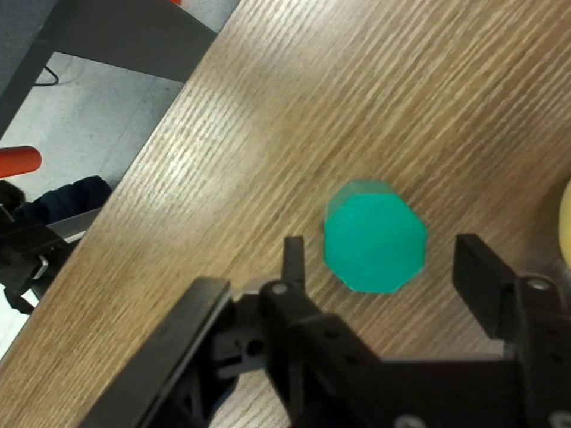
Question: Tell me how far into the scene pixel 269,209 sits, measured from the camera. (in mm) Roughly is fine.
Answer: approximately 205 millimeters

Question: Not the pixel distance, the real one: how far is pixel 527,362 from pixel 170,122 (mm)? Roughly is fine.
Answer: approximately 171 millimeters

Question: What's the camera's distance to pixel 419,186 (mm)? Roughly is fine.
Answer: approximately 194 millimeters

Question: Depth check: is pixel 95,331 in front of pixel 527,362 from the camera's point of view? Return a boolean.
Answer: false

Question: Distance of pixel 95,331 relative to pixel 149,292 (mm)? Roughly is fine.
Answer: approximately 37 millimeters

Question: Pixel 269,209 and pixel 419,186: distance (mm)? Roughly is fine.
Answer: approximately 70 millimeters

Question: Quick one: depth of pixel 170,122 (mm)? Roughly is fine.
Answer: approximately 203 millimeters

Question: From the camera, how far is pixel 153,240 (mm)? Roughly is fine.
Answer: approximately 215 millimeters

